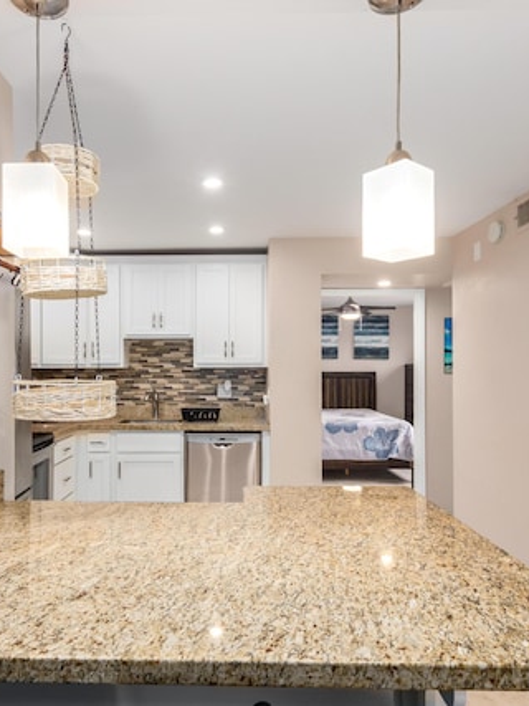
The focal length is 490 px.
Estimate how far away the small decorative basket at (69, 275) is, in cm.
134.7
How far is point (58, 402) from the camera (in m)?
1.23
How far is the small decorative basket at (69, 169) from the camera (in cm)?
136.7
